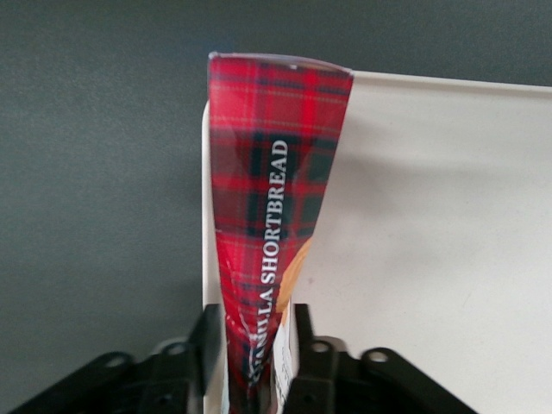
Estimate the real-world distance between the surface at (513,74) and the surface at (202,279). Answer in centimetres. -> 23 cm
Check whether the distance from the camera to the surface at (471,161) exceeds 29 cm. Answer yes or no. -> No
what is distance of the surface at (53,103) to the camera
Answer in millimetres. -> 179 mm
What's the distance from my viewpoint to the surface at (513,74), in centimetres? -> 21 cm
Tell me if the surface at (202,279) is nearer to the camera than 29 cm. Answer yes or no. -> Yes
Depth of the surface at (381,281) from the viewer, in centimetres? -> 23 cm
